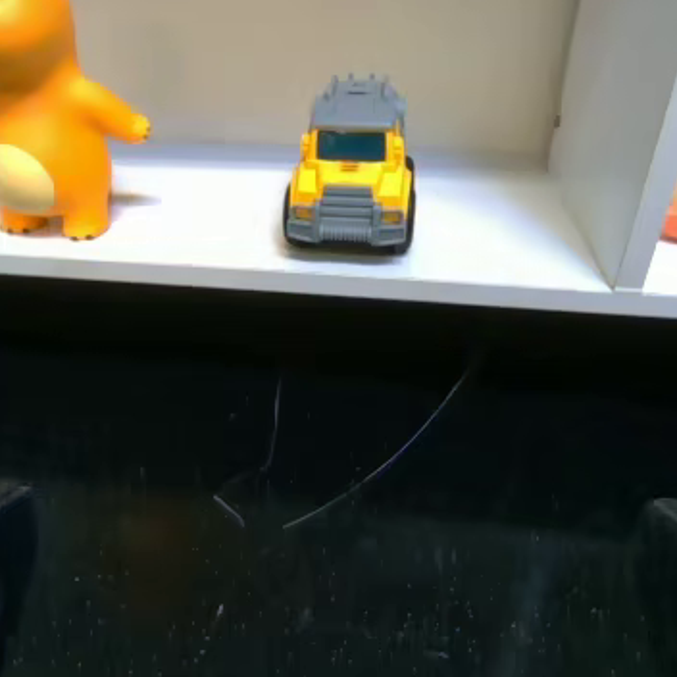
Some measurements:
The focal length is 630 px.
the boxy yellow-and-grey toy truck grip opening	2 inches.
depth of the boxy yellow-and-grey toy truck	11 inches.
